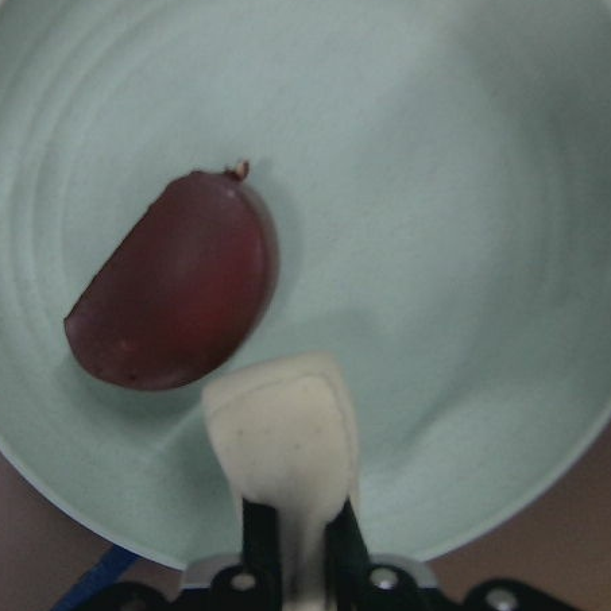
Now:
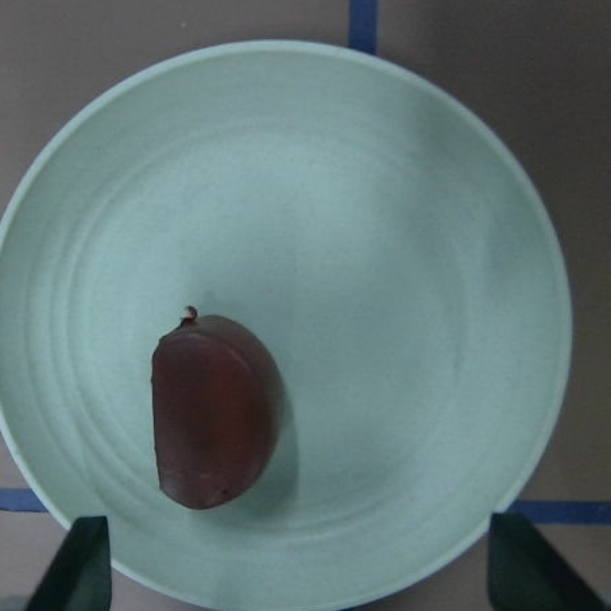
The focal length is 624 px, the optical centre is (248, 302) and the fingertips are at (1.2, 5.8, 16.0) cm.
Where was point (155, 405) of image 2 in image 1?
[133, 234]
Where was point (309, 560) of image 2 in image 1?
[143, 488]
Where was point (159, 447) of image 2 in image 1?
[100, 280]
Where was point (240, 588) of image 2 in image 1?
[58, 468]
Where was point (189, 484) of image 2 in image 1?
[99, 340]
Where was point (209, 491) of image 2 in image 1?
[116, 364]
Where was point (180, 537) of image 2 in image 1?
[34, 374]
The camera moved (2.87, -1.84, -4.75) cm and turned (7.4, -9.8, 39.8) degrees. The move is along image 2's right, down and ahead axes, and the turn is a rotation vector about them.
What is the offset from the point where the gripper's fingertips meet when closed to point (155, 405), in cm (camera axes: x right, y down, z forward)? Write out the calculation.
Match in image 1: (133, 234)
Lens distortion: small
Corrected for the turn = (133, 234) rotated by (-7.4, 9.8, -39.8) degrees = (243, 362)
Parallax in x = 243 - 155 = 88 px
Pixels from centre = 243 - 248 = -5 px
Depth = (focal length * move right - pixels from centre * move ahead) / parallax = (624 * 2.87 - (-5) * (-4.75)) / 88 = (1790.88 - 23.75) / 88 = 1767.13 / 88 = 20.1 cm
Right of the camera = (x - centre x) * depth / focal length = (155 - 248) * 20.1 / 624 = -3.0 cm
Down from the camera = (y - centre y) * depth / focal length = (405 - 302) * 20.1 / 624 = 3.3 cm
Offset = (right, down, depth) - fingertips = (-3.0, 3.3, 20.1) - (1.2, 5.8, 16.0) = (-4.2, -2.5, 4.1) cm
If I closed now, would that point be between the fingertips? no
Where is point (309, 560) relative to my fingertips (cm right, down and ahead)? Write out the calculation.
Match in image 1: (143, 488)
Lens distortion: small
Corrected for the turn = (143, 488) rotated by (-7.4, 9.8, -39.8) degrees = (419, 564)
Parallax in x = 419 - 309 = 110 px
Pixels from centre = 419 - 248 = 171 px
Depth = (focal length * move right - pixels from centre * move ahead) / parallax = (624 * 2.87 - 171 * (-4.75)) / 110 = (1790.88 - (-812.25)) / 110 = 2603.13 / 110 = 23.7 cm
Right of the camera = (x - centre x) * depth / focal length = (309 - 248) * 23.7 / 624 = 2.3 cm
Down from the camera = (y - centre y) * depth / focal length = (560 - 302) * 23.7 / 624 = 9.8 cm
Offset = (right, down, depth) - fingertips = (2.3, 9.8, 23.7) - (1.2, 5.8, 16.0) = (1.1, 4.0, 7.7) cm
If I closed now, would that point be between the fingertips? no
